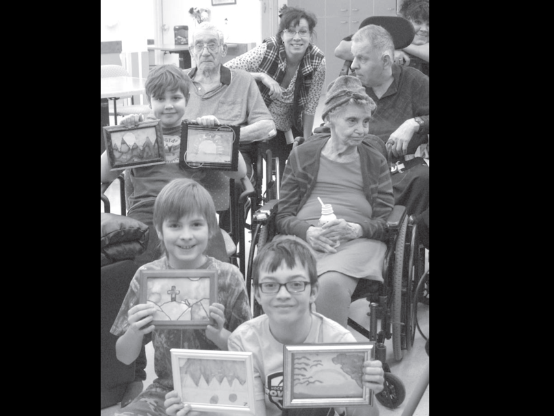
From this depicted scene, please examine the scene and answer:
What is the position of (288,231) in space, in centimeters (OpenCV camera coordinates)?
(3, 7, 206)

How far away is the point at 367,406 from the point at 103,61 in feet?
4.64

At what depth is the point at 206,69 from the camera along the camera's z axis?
8.11 feet

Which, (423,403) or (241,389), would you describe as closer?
(241,389)

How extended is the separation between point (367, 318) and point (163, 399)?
721 millimetres

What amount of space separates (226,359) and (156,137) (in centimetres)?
83

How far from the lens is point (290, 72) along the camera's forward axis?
2.29 meters

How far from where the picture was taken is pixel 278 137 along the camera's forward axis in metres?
2.37

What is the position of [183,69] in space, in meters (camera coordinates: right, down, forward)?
(-0.33, -0.49, 2.46)

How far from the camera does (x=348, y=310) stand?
210 centimetres

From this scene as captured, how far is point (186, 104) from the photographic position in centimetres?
236

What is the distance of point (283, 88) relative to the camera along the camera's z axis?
2343mm

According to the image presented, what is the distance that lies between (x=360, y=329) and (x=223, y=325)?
49 centimetres

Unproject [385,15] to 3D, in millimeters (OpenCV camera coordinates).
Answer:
(318, -562, 2055)

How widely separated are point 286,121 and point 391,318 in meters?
0.77

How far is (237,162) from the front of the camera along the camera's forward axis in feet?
7.60

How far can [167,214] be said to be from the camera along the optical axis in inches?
76.4

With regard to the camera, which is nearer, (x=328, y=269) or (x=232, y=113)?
(x=328, y=269)

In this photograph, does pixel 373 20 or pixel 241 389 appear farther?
pixel 373 20

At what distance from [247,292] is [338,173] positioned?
1.46 ft

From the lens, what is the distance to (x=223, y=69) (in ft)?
8.00
